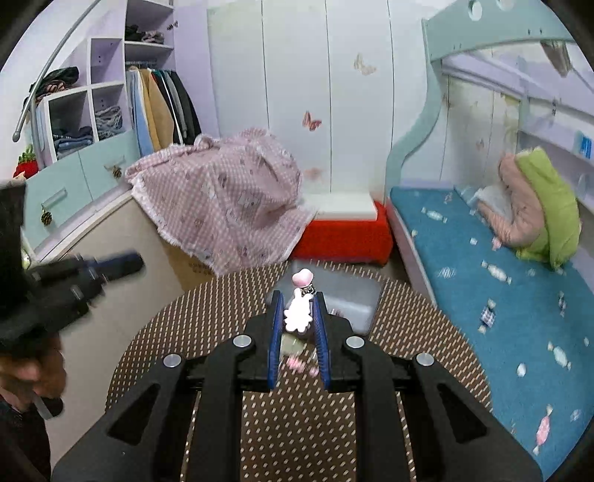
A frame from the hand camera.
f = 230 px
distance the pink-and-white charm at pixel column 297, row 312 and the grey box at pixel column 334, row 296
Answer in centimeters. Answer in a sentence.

The grey box at pixel column 334, row 296 lies at a distance from the pink-and-white charm at pixel column 297, row 312 of about 17.7 centimetres.

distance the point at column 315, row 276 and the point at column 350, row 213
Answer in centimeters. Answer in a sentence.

The point at column 350, row 213 lies at a distance from the point at column 315, row 276 of about 103.3 centimetres.

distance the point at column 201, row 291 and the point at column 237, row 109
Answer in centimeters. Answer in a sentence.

The point at column 237, row 109 lies at a distance from the point at column 201, row 291 of about 132.1 centimetres.

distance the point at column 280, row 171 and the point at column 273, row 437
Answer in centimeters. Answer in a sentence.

The point at column 273, row 437 lies at a distance from the point at column 280, row 171 of about 115.6 centimetres.

